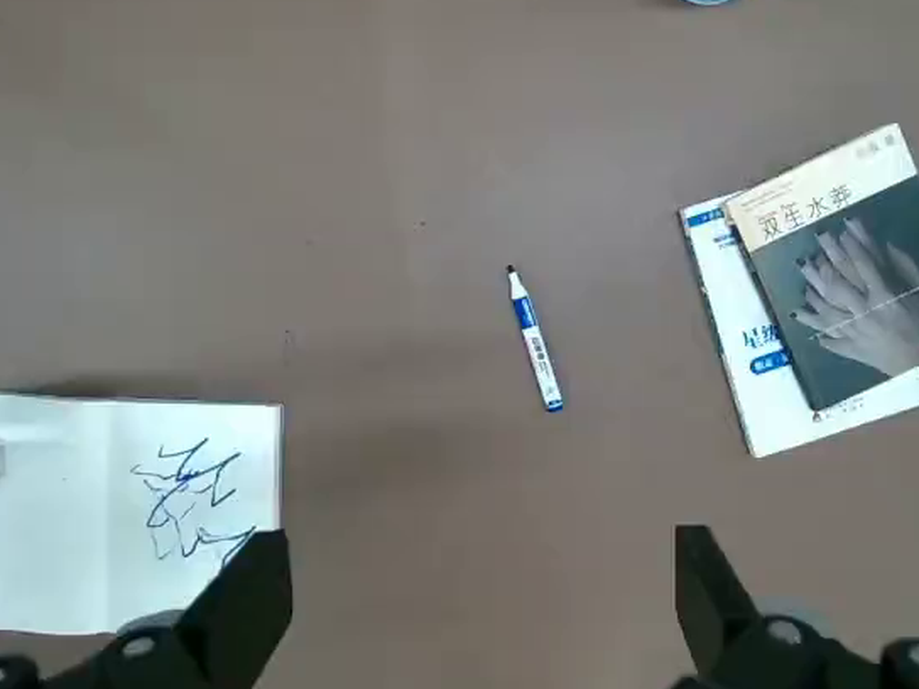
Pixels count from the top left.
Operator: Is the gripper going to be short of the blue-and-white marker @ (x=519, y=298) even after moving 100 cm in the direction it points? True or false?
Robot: false
